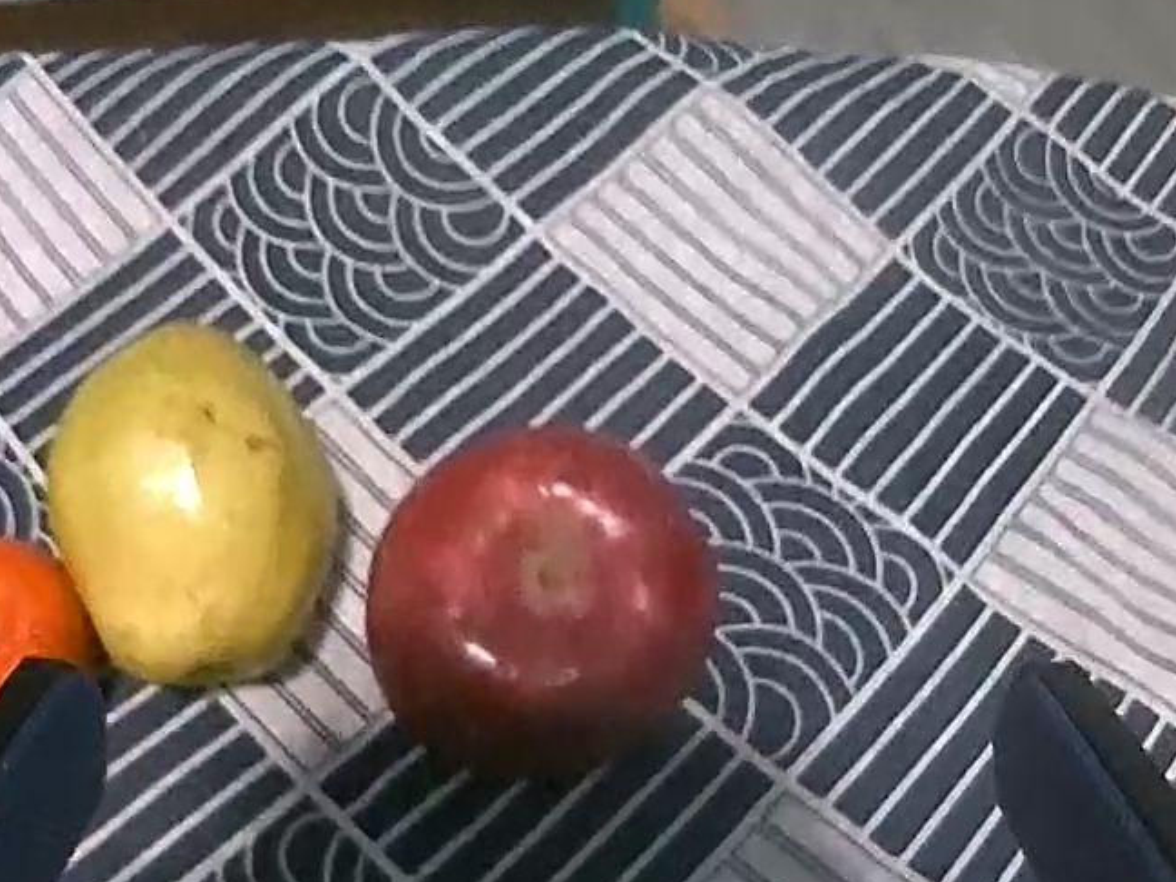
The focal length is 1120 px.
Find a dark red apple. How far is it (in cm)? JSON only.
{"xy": [545, 597], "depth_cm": 20.0}
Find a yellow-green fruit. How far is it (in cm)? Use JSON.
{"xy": [193, 498], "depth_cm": 20.6}
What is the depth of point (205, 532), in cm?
20.6
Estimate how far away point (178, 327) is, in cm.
23.5
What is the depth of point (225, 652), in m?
0.211
